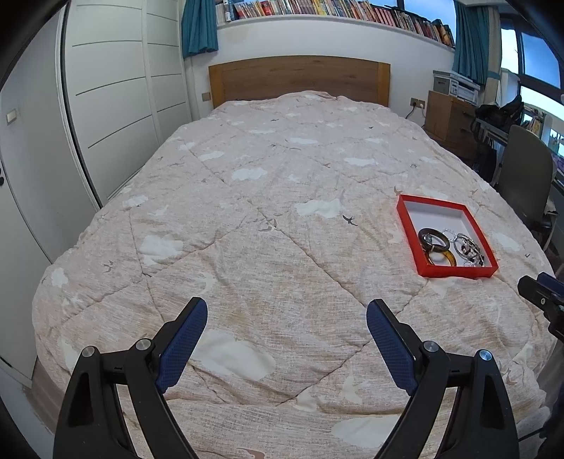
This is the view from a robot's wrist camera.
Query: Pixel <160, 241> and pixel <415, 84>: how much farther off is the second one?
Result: Approx. 96.1 centimetres
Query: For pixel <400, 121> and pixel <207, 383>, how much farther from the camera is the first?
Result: Approx. 87.2 centimetres
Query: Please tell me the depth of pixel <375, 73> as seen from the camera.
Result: Approx. 132.9 centimetres
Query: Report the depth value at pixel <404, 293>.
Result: Approx. 30.1 centimetres
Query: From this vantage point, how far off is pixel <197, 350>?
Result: Approx. 25.6 centimetres
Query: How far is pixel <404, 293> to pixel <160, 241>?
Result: Approx. 46.5 centimetres
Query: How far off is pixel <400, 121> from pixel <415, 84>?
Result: Approx. 87.3 centimetres
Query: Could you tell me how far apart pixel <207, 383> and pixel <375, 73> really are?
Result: Approx. 213.2 centimetres
